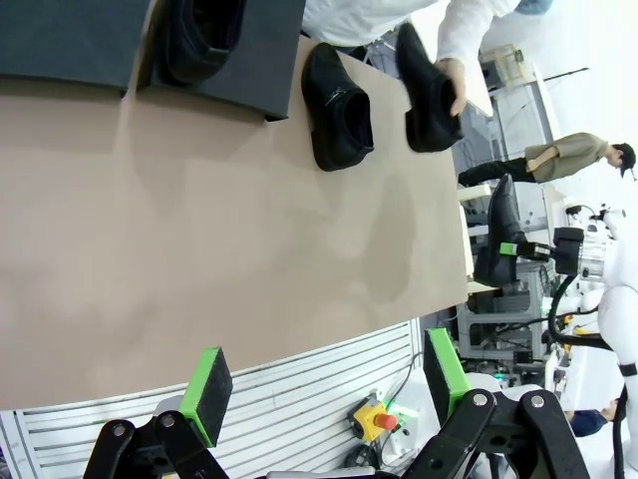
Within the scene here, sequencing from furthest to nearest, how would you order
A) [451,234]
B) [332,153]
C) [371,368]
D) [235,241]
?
[451,234] → [371,368] → [332,153] → [235,241]

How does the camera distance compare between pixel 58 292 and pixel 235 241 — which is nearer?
pixel 58 292

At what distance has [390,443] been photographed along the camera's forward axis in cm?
86.8

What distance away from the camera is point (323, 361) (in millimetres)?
777

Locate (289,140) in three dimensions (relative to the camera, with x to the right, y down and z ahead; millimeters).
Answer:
(-54, -179, 596)

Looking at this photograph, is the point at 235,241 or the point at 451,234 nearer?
the point at 235,241

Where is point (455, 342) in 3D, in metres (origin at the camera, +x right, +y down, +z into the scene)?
(1.064, 0.774, 2.686)

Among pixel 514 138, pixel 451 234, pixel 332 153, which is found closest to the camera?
pixel 332 153

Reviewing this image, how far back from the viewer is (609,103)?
2876 mm

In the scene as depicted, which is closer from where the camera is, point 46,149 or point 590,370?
point 46,149

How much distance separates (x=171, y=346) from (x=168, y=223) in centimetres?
16.0

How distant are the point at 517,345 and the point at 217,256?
8.779ft

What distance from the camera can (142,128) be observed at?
0.423m

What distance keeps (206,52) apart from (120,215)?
220mm

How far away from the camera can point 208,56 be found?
1.082ft

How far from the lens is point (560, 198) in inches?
93.78

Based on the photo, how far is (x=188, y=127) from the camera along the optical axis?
0.471 meters

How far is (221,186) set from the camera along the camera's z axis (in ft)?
1.641

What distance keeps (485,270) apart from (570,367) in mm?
2166

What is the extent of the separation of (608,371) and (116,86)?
10.090 feet

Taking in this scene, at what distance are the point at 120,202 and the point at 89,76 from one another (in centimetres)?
16.0

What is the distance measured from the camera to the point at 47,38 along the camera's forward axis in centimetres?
26.9

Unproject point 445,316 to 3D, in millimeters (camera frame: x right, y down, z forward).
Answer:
(945, 545, 2627)
